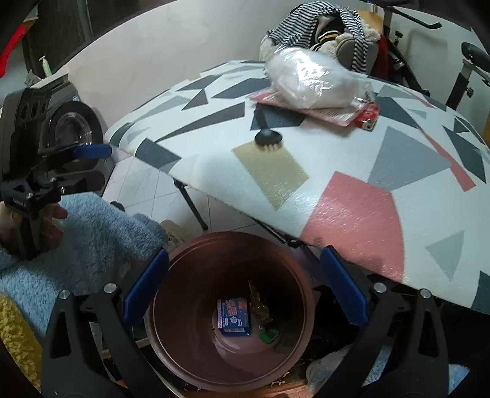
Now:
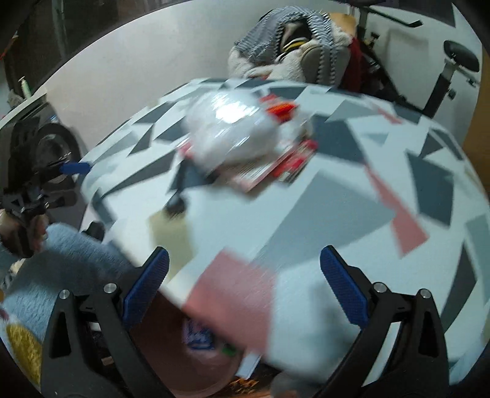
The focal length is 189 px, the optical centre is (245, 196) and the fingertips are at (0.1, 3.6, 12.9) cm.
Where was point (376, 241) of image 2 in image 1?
[444, 178]
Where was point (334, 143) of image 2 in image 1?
[390, 110]
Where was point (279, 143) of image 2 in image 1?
[353, 100]
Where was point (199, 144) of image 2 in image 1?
[289, 86]
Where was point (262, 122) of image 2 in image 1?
[346, 75]
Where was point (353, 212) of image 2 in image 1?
[424, 156]
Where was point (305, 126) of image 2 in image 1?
[367, 93]
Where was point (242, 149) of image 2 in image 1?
[333, 92]
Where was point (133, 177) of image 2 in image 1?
[196, 122]
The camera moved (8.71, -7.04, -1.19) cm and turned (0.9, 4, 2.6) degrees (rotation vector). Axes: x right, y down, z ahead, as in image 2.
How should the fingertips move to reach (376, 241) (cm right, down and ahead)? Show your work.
Match in image 1: (444, 178)
Lens distortion: too large to triangulate
Depth by eye: about 14.2 cm
Right of the camera: about 12.3 cm
Down from the camera: about 4.3 cm
From the fingertips = (right, down, depth) - fingertips = (12.3, 4.3, 14.2) - (0.1, 3.6, 12.9) = (12.2, 0.7, 1.3) cm
Between the fingers? no
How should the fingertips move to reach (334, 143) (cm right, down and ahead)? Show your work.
Match in image 1: (390, 110)
Lens distortion: too large to triangulate
Depth by eye: about 24.9 cm
Right of the camera: about 13.2 cm
Down from the camera: about -7.7 cm
From the fingertips = (right, down, depth) - fingertips = (13.2, -7.7, 24.9) - (0.1, 3.6, 12.9) = (13.1, -11.3, 12.0) cm
Between the fingers? no
